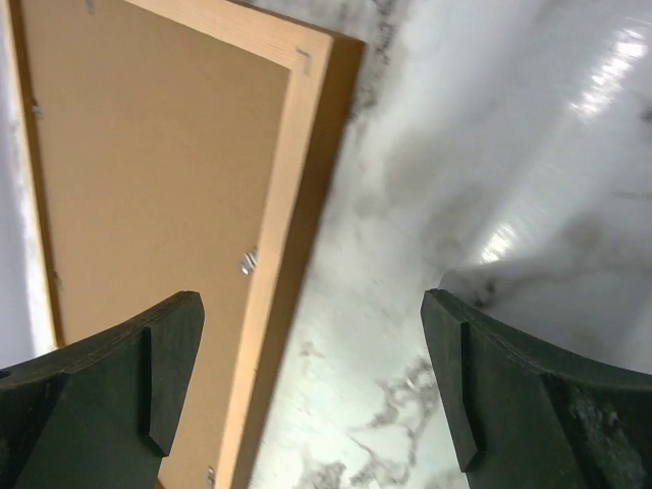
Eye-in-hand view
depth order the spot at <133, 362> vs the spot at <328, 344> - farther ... the spot at <328, 344>
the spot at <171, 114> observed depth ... 8.6 in
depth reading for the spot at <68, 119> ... 12.4 in
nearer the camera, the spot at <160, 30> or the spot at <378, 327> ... the spot at <378, 327>
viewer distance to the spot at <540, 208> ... 4.8 in
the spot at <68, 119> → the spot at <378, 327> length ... 11.8 in
